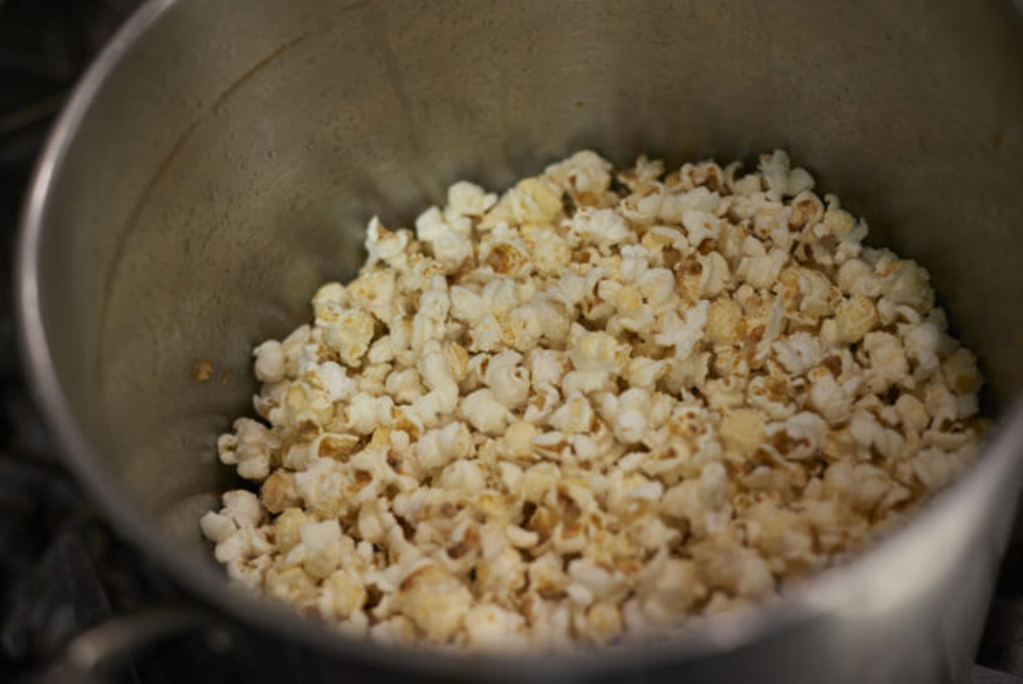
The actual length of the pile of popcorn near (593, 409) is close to 260 millimeters.
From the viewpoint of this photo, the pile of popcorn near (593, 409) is 534 millimeters away.
